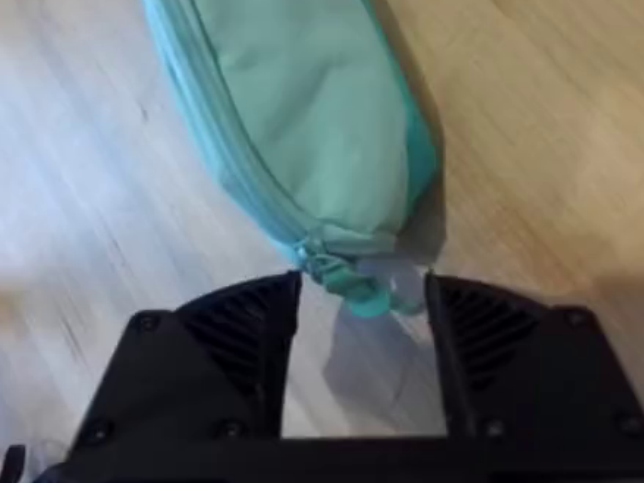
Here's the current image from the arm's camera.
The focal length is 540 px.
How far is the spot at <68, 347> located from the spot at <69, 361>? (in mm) 9 mm.
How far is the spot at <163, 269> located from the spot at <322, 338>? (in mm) 101 mm.
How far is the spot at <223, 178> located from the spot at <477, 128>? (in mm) 109 mm.
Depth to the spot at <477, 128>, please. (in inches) 8.5 in.
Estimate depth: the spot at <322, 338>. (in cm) 25.1 cm.
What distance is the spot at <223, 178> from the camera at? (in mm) 167 mm.
